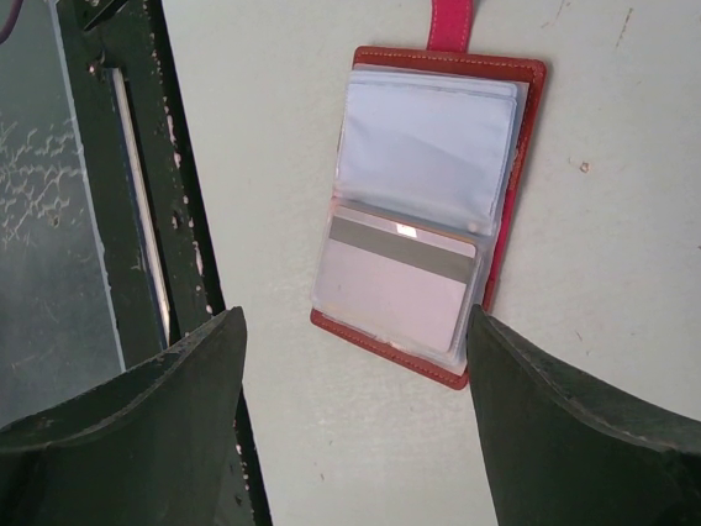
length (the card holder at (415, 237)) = 15.8 centimeters
